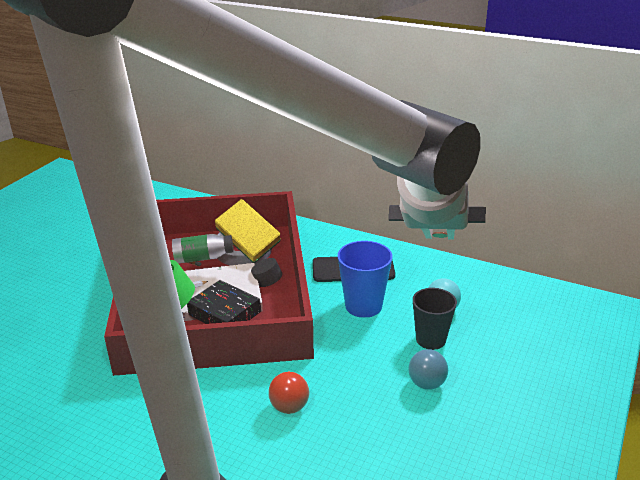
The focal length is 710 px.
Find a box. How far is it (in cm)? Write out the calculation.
Pixel: (223, 304)
Edge pixels: (187, 304), (259, 298)
Apparent size = √((259 − 187)² + (304 − 298)²) = 72 px
Actual size ≈ 11.5 cm
Depth = focal length × actual size ÷ apparent size = 710 × 11.5 ÷ 72 = 113.4 cm
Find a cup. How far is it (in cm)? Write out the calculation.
Pixel: (429, 323)
Edge pixels: (414, 319), (452, 319)
Apparent size = 452 − 414 = 38 px
Actual size ≈ 5.6 cm
Depth = focal length × actual size ÷ apparent size = 710 × 5.6 ÷ 38 = 104.6 cm
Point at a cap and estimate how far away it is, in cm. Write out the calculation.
Pixel: (266, 272)
Edge pixels: (255, 278), (278, 266)
Apparent size = √((278 − 255)² + (278 − 266)²) = 26 px
Actual size ≈ 4.4 cm
Depth = focal length × actual size ÷ apparent size = 710 × 4.4 ÷ 26 = 120.2 cm
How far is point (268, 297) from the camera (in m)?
1.211
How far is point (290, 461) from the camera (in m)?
0.918
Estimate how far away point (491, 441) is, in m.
0.942
